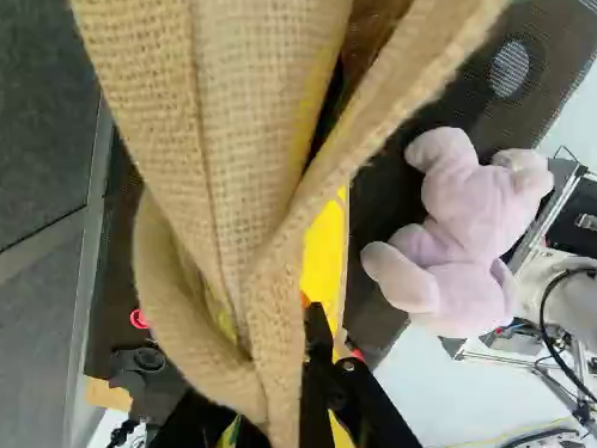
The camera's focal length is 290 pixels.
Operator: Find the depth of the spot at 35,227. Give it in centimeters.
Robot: Roughly 32.0cm.
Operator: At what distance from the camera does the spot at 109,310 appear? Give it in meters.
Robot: Roughly 0.524m.
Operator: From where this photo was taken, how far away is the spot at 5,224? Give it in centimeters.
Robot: Roughly 27.2cm.
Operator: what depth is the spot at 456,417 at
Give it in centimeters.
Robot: Roughly 172.4cm.
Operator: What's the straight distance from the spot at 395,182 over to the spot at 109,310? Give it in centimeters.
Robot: Roughly 57.7cm.
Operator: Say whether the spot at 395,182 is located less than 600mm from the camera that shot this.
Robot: Yes.
